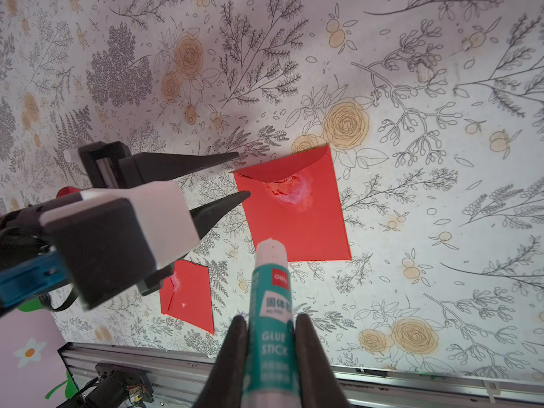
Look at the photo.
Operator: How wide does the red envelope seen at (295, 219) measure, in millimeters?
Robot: I'd estimate 107 mm.
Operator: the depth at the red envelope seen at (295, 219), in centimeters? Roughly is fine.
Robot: Its depth is about 24 cm.
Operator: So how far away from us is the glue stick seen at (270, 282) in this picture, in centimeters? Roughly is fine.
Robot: Close to 9 cm.
